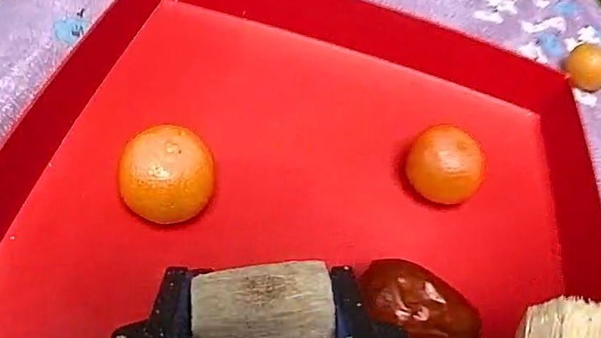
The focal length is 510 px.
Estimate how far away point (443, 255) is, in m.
0.198
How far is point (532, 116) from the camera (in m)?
0.266
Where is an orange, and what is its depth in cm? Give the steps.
Position in the image: (167, 171)
Edges: (165, 125), (165, 224)
Apparent span = 224 - 125 = 99 px
True span ~ 3.5 cm
Distance from the camera = focal length * true span / apparent span = 510 * 3.5 / 99 = 18.0 cm
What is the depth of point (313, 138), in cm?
22.7
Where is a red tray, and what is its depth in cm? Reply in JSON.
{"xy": [306, 89], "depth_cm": 24.7}
